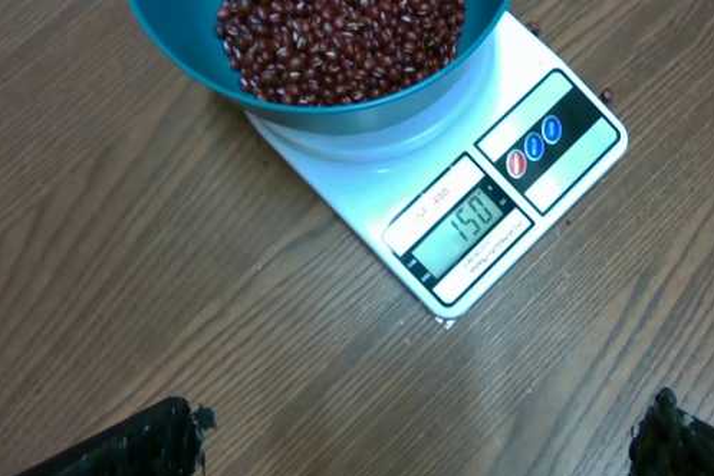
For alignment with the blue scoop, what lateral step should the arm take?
0.108 m left
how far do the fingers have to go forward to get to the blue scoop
approx. 0.162 m
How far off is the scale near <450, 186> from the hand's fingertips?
approx. 0.177 m
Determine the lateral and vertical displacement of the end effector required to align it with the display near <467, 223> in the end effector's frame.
0.023 m right, 0.022 m down
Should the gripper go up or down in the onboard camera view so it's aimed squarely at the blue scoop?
up
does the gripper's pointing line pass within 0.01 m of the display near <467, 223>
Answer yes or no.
no
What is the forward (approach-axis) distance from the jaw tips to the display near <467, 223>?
approx. 0.167 m
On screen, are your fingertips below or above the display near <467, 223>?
below
